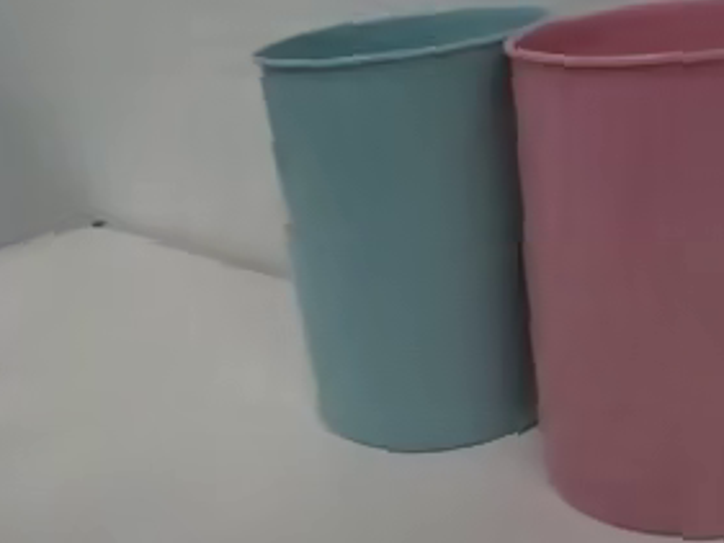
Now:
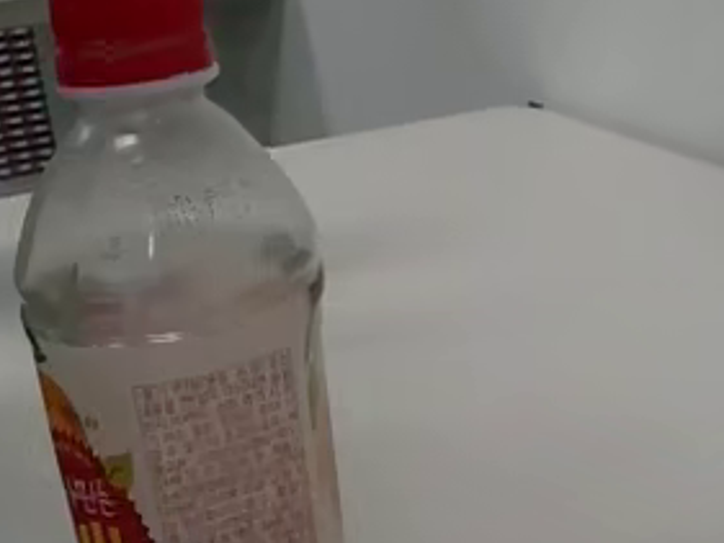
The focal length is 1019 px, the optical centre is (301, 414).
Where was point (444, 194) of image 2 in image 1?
[17, 321]
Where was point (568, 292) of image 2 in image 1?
[110, 391]
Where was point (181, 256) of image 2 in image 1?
out of view
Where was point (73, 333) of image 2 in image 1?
out of view
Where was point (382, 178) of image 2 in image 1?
out of view
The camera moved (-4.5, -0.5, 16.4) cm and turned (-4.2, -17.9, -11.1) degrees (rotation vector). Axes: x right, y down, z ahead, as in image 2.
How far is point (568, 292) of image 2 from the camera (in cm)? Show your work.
In image 1: (110, 391)
Lens distortion: small
Without the rotation = (110, 391) rotated by (4.2, 17.9, 11.1) degrees = (445, 311)
Parallax in x = 445 - 568 = -123 px
Pixels from centre = 445 - 301 = 144 px
Depth = (focal length · move right - pixels from centre · move ahead) / parallax = (1019 · (-4.5) - 144 · 16.4) / (-123) = (-4585.5 - 2361.6) / (-123) = -6947.1 / (-123) = 56.5 cm
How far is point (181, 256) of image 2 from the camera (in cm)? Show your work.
In image 1: out of view, so can't triangulate
Estimated depth ≈ 19.9 cm
